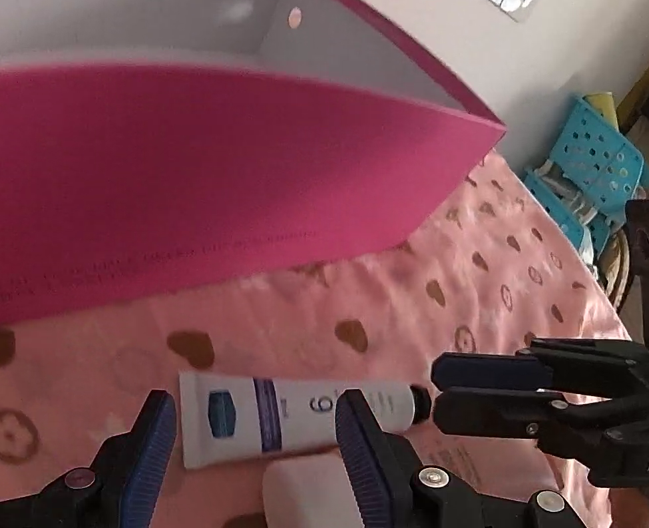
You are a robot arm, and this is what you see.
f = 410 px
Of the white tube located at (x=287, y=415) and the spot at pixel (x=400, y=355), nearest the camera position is the white tube located at (x=287, y=415).
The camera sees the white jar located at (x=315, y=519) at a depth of 10.4 centimetres.
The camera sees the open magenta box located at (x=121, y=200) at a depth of 10.7 centimetres.
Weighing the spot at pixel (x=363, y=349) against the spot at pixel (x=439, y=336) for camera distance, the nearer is the spot at pixel (x=363, y=349).
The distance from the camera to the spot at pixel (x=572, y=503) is 19.0 centimetres.
